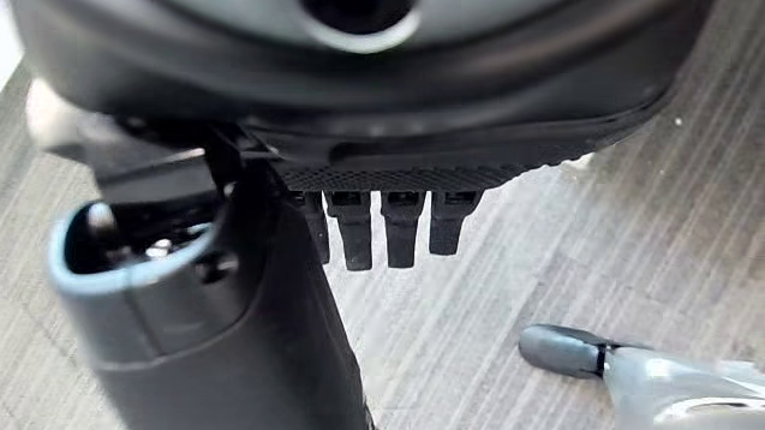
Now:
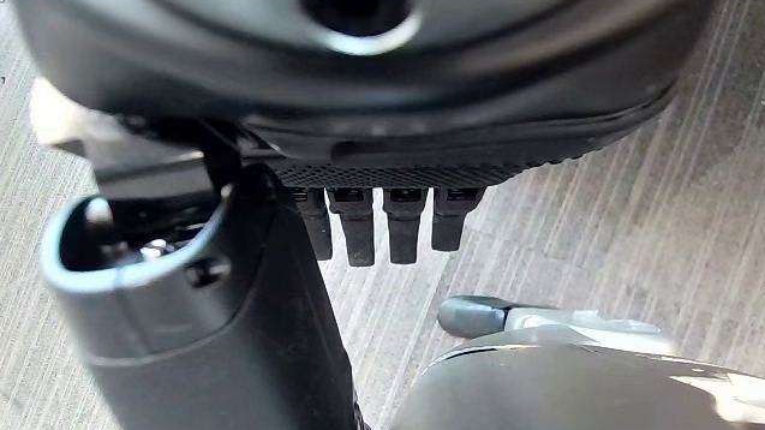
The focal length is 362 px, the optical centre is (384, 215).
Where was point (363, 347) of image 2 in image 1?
[431, 362]
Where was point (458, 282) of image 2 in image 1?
[544, 310]
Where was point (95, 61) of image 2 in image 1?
on the gripper
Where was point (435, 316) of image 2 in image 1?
[514, 342]
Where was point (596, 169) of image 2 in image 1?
[713, 213]
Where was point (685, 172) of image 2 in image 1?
out of view
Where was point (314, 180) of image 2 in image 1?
on the gripper
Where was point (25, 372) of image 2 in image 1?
hidden
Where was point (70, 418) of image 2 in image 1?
hidden
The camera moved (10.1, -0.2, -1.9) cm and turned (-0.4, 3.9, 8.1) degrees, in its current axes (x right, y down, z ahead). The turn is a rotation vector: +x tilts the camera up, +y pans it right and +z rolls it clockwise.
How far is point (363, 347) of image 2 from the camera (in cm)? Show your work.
Same point in image 1: (431, 362)
Lens distortion: small
Corrected for the turn = (431, 362) rotated by (0.4, -3.9, -8.1) degrees = (426, 352)
Shift in x = 426 − 363 = 63 px
Pixels from centre = 426 − 384 = 42 px
Depth = (focal length × move right − pixels from centre × move ahead) ÷ shift = (362 × 10.1 − 42 × (-1.9)) ÷ 63 = (3656.2 − (-79.8)) ÷ 63 = 3736 ÷ 63 = 59.3 cm
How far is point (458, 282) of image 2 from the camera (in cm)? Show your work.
Same point in image 1: (544, 310)
Lens distortion: small
Corrected for the turn = (544, 310) rotated by (0.4, -3.9, -8.1) degrees = (526, 284)
Shift in x = 526 − 458 = 68 px
Pixels from centre = 526 − 384 = 142 px
Depth = (focal length × move right − pixels from centre × move ahead) ÷ shift = (362 × 10.1 − 142 × (-1.9)) ÷ 68 = (3656.2 − (-269.8)) ÷ 68 = 3926 ÷ 68 = 57.7 cm
